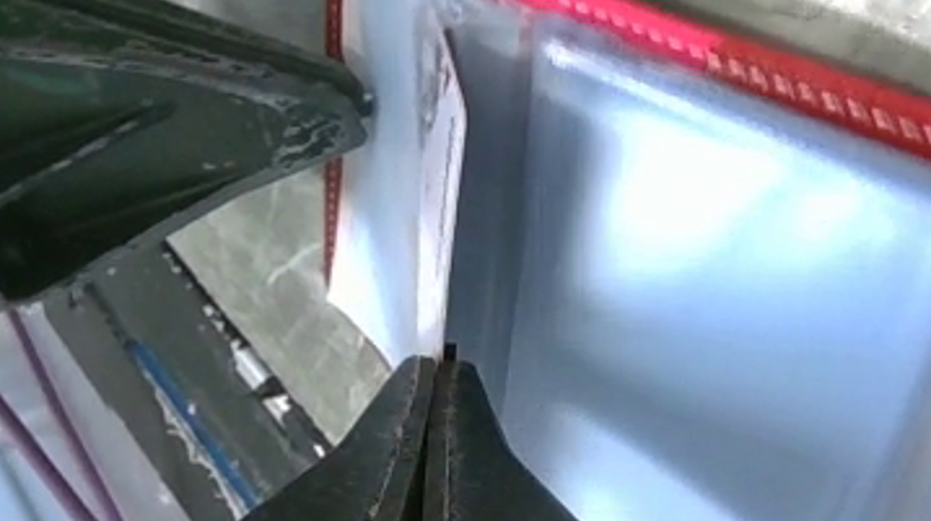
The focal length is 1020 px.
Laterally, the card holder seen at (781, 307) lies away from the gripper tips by 46 millimeters right.
